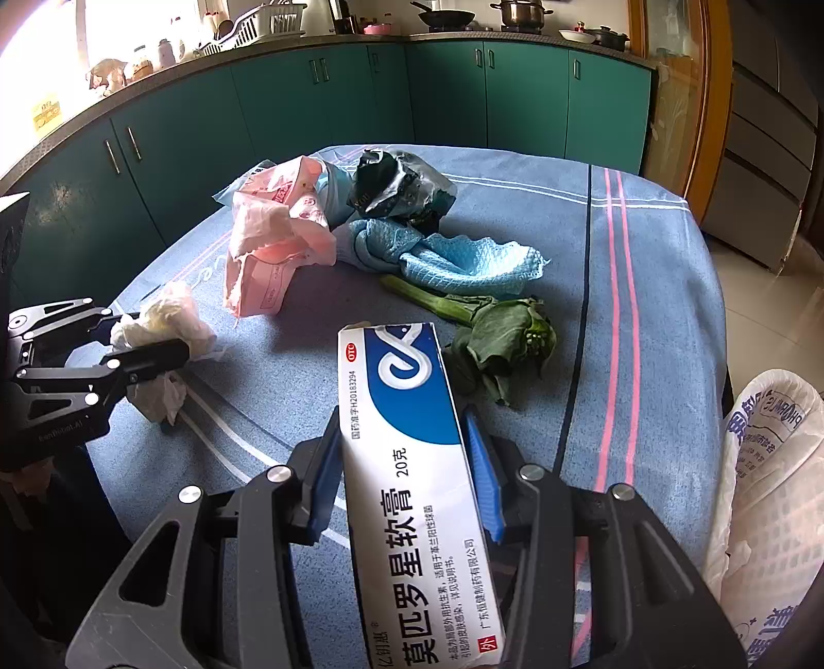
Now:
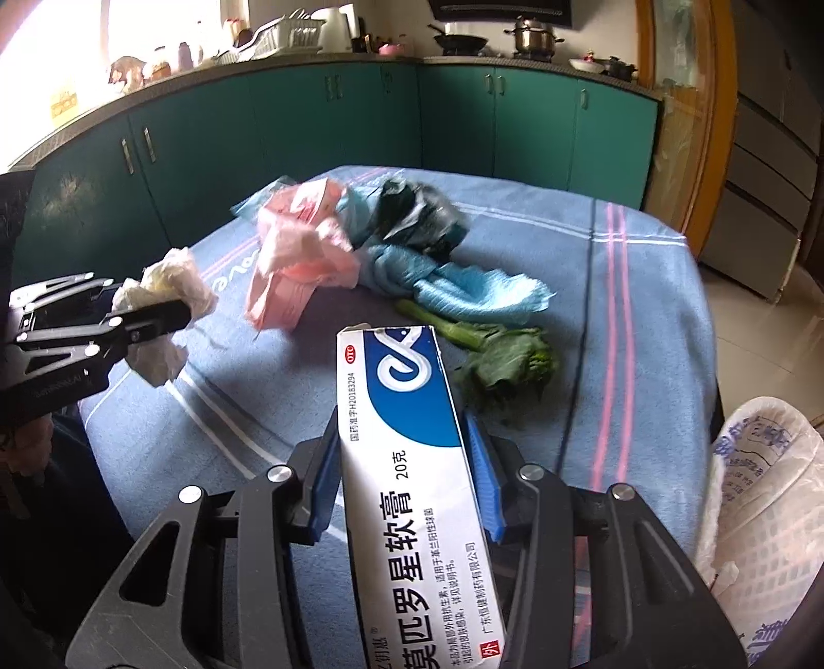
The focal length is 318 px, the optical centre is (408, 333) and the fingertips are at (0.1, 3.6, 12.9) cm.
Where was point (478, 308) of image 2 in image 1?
[467, 278]
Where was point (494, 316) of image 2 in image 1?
[484, 287]
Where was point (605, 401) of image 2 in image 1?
[610, 376]
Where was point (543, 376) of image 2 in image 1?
[540, 351]
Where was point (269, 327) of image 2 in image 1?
[250, 313]
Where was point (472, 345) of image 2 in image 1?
[462, 318]
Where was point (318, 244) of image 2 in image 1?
[287, 221]
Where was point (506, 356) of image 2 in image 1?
[499, 329]
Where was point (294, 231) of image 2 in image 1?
[263, 210]
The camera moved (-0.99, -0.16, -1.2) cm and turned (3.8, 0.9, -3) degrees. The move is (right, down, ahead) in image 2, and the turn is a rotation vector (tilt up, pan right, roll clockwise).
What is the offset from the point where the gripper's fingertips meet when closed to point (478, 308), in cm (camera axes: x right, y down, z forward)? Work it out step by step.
Same point in image 1: (467, 278)
Lens distortion: small
With the camera's turn undone = (467, 278) rotated by (-3.8, -0.9, 3) degrees = (464, 303)
Parallax in x = 464 - 478 = -14 px
Pixels from centre = 464 - 408 = 56 px
Depth = (focal length × move right - pixels from centre × move ahead) / parallax = (318 × (-0.99) - 56 × (-1.2)) / (-14) = (-314.82 - (-67.2)) / (-14) = -247.62 / (-14) = 17.7 cm
Right of the camera ≈ 4.0 cm
Down from the camera ≈ -1.5 cm
Offset = (right, down, depth) - fingertips = (4.0, -1.5, 17.7) - (0.1, 3.6, 12.9) = (3.9, -5.1, 4.8) cm
Would the fingertips close on that exact spot? no
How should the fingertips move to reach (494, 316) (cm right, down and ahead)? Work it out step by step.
Same point in image 1: (484, 287)
Lens distortion: small
With the camera's turn undone = (484, 287) rotated by (-3.8, -0.9, 3) degrees = (480, 312)
Parallax in x = 480 - 494 = -14 px
Pixels from centre = 480 - 408 = 72 px
Depth = (focal length × move right - pixels from centre × move ahead) / parallax = (318 × (-0.99) - 72 × (-1.2)) / (-14) = (-314.82 - (-86.4)) / (-14) = -228.42 / (-14) = 16.3 cm
Right of the camera = (x - centre x) × depth / focal length = (494 - 408) × 16.3 / 318 = 4.4 cm
Down from the camera = (y - centre y) × depth / focal length = (316 - 333) × 16.3 / 318 = -0.9 cm
Offset = (right, down, depth) - fingertips = (4.4, -0.9, 16.3) - (0.1, 3.6, 12.9) = (4.3, -4.5, 3.4) cm
Would the fingertips close on that exact spot? no
